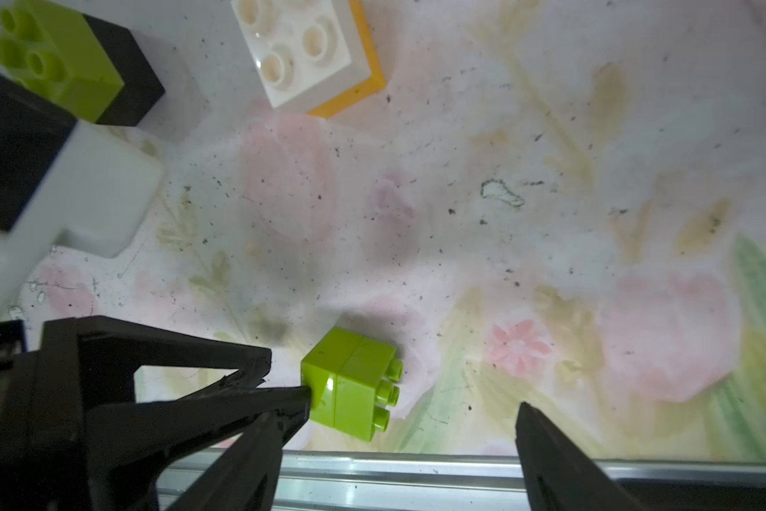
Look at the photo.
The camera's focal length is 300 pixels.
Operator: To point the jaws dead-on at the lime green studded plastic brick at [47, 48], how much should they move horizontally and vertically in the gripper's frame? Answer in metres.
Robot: Move 0.139 m to the left and 0.106 m up.
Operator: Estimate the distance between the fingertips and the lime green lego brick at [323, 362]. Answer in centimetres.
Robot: My estimate: 6.2 cm.
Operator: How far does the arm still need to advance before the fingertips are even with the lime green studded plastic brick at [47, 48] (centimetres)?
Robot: 7.6 cm or so.
